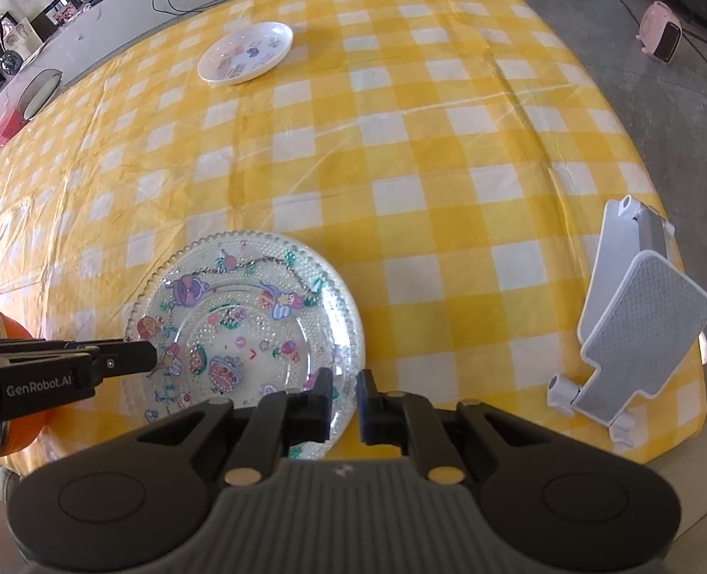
**Question:** Less than 7.4 cm from the camera: is that where the white folding phone stand is? It may not be in the frame, in which case answer "unknown".
**Answer:** nope

